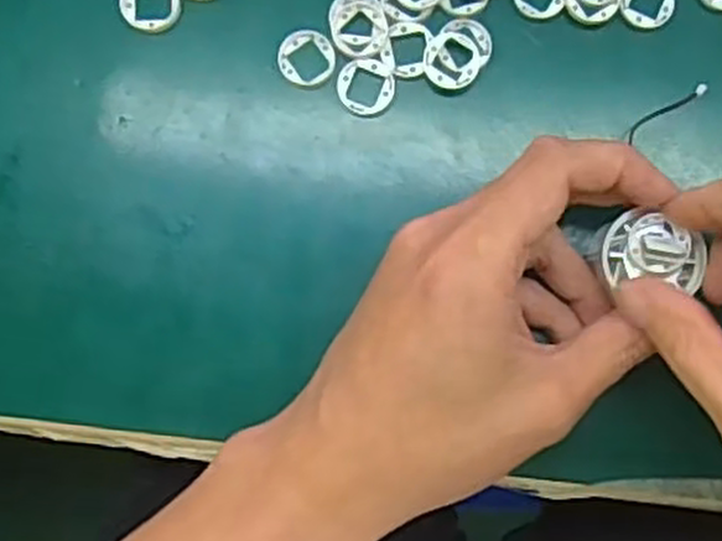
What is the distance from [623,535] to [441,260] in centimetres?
31.2

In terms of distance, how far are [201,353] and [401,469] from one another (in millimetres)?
97

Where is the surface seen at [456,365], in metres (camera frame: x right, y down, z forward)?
(0.029, 0.029, 0.278)

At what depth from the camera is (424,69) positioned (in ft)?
1.137

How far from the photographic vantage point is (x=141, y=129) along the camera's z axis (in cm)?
35.9

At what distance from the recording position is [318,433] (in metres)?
0.302

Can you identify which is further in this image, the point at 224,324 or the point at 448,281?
the point at 224,324

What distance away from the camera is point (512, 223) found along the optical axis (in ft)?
0.905

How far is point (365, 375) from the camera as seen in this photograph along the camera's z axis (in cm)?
29.6

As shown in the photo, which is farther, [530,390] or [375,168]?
[375,168]

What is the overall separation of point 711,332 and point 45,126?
253 mm

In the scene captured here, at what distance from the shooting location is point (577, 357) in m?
0.297

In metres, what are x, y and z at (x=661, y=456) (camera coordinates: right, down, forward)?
(0.114, 0.071, 0.344)

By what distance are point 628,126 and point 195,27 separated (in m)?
0.172

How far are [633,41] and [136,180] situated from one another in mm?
198

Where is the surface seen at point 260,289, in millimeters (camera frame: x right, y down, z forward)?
(-37, 7, 355)

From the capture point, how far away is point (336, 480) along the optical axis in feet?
0.983

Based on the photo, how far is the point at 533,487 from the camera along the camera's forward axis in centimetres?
34.9

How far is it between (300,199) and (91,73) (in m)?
0.093

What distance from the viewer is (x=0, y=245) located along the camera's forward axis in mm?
361
